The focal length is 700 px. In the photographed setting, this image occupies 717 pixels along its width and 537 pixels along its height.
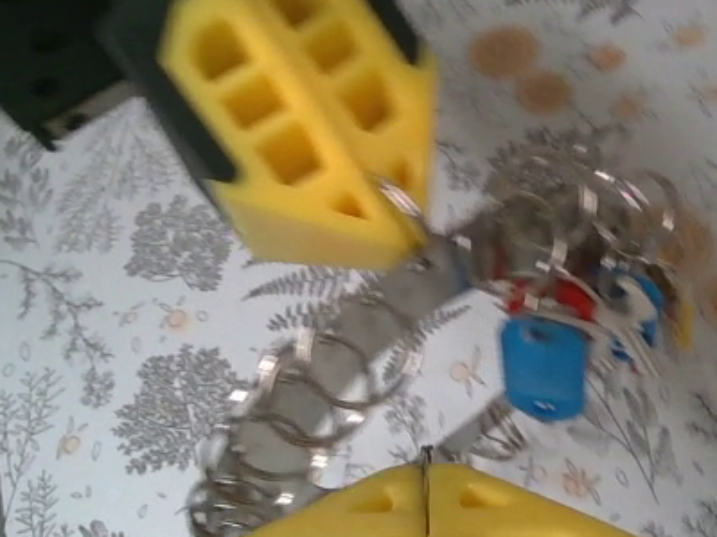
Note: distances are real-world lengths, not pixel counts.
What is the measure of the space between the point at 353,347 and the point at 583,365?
59mm

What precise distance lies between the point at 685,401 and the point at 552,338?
136 mm

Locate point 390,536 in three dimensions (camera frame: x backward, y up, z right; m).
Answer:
(-0.072, -0.027, 0.003)

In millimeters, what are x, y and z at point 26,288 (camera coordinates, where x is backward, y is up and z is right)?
(-393, -10, -178)

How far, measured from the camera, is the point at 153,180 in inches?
16.04

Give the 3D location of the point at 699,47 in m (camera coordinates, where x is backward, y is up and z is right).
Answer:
(-0.343, 0.114, 0.176)

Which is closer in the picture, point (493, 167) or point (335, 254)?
point (335, 254)

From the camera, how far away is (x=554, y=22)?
15.01 inches

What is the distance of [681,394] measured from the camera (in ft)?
0.863

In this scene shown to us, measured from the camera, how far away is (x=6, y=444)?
345 mm

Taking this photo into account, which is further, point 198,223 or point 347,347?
point 198,223

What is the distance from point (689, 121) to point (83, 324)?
1.040 ft

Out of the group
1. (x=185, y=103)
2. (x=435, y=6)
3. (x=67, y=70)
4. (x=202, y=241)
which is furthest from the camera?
(x=435, y=6)

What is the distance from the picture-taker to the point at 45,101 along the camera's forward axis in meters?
0.157

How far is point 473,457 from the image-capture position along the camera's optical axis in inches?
10.89

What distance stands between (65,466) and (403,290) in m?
0.249

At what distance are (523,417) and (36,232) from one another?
29.4 centimetres

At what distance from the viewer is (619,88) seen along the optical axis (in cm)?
34.5

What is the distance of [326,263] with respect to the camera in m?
0.146

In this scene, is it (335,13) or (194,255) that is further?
(194,255)

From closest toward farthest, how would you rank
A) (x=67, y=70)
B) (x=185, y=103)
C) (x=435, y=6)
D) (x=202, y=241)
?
(x=185, y=103) < (x=67, y=70) < (x=202, y=241) < (x=435, y=6)

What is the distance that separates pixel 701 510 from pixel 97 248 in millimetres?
317

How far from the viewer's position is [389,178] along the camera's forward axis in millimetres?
134
